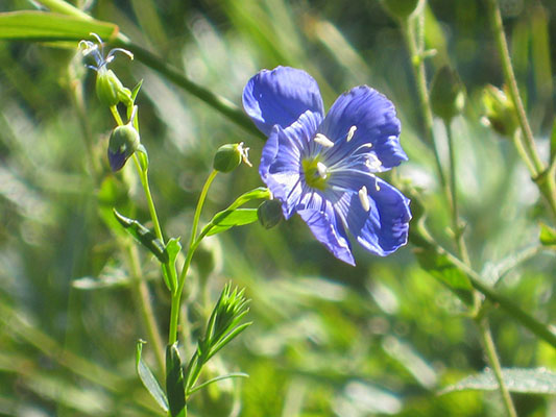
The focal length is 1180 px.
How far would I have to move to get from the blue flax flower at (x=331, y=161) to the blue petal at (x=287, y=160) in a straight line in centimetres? 1.6 centimeters.
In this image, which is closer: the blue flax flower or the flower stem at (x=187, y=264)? The flower stem.
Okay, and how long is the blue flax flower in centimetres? 3.0 centimeters.
